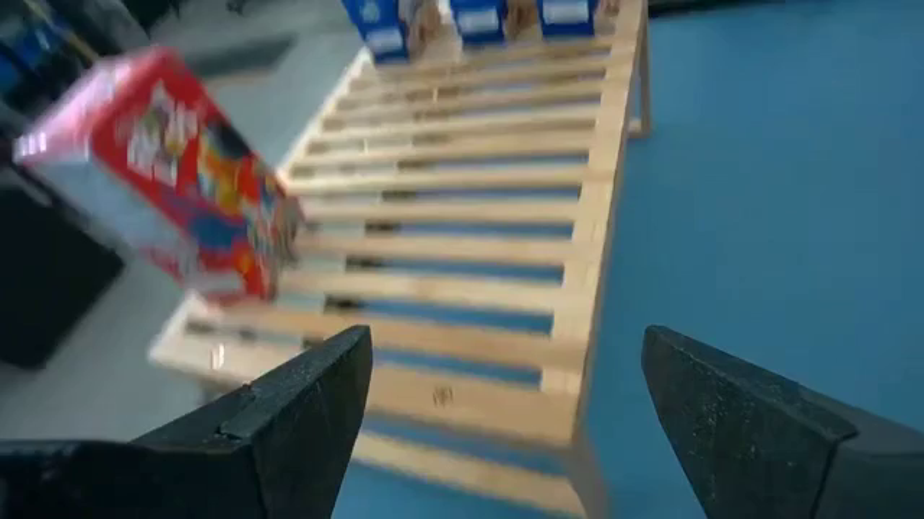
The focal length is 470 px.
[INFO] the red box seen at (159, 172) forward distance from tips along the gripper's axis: 4.6 inches
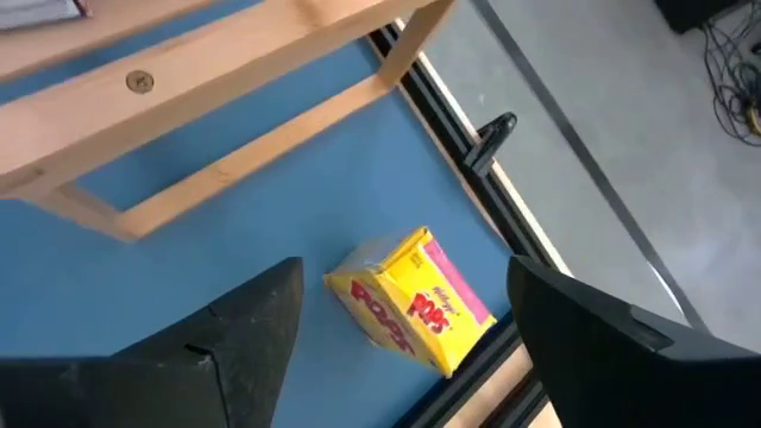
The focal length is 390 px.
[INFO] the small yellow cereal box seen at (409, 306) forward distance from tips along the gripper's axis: 3.0 inches
